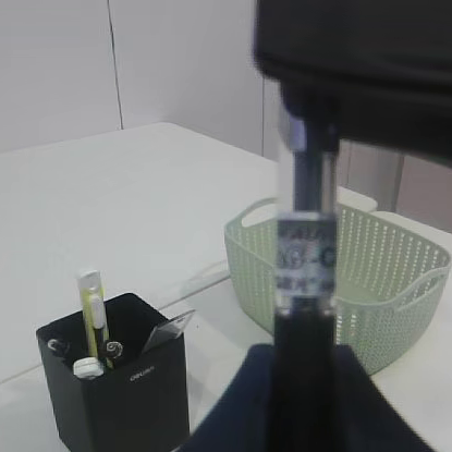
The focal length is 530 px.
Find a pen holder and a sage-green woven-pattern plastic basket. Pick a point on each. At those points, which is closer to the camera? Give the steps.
Pen holder: pixel (119, 419), depth ≈ 35.5 cm
Sage-green woven-pattern plastic basket: pixel (392, 271), depth ≈ 56.6 cm
Comparison: 35.5 < 56.6
Closer to the camera: pen holder
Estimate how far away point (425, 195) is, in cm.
180.7
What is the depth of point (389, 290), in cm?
57.2
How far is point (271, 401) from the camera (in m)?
0.10
